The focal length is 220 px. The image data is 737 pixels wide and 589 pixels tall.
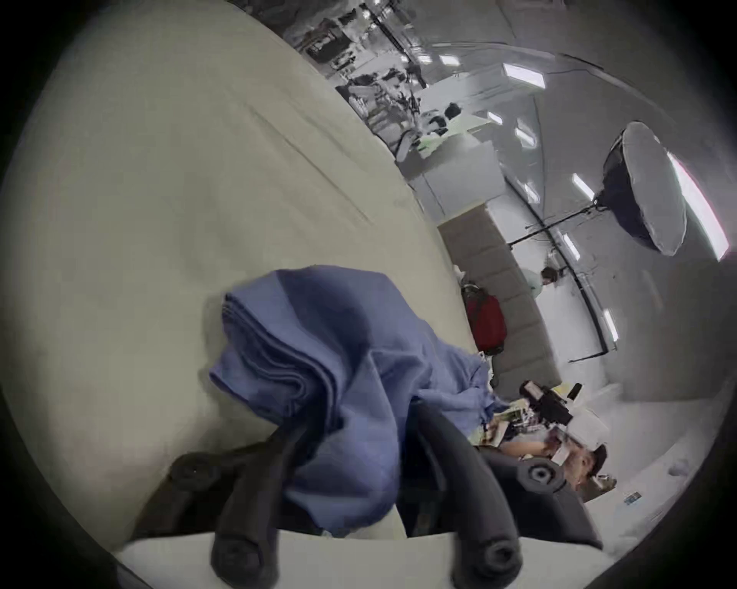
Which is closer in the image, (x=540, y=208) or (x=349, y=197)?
(x=349, y=197)

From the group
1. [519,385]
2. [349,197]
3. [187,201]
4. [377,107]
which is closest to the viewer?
[187,201]

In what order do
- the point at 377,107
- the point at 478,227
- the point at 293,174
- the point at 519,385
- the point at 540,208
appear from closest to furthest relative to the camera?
the point at 293,174 < the point at 519,385 < the point at 478,227 < the point at 377,107 < the point at 540,208

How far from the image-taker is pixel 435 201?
320.3cm

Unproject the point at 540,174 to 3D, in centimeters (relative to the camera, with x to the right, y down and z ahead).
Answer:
(622.7, -439.2, 554.8)

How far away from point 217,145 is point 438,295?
478 mm

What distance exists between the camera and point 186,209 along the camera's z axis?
0.07 m

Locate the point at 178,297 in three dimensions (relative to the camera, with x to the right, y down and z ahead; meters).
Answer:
(-0.071, 0.001, 0.061)

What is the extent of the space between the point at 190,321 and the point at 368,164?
464mm

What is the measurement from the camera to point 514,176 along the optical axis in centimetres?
610.1

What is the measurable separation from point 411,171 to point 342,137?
10.804 feet

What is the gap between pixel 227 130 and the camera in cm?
10.5

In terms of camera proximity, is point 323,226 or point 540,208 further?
point 540,208

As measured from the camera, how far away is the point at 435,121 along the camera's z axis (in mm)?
2142

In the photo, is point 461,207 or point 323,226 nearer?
point 323,226

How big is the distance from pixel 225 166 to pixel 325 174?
13.2cm

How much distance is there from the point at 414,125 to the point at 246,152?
9.942 ft

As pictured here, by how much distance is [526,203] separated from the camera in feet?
19.57

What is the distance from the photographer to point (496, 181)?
9.303ft

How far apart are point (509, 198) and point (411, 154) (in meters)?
5.48

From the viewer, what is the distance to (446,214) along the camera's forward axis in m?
3.40

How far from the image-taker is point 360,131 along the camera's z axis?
552 mm

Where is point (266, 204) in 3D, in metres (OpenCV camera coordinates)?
(-0.064, -0.057, 0.120)
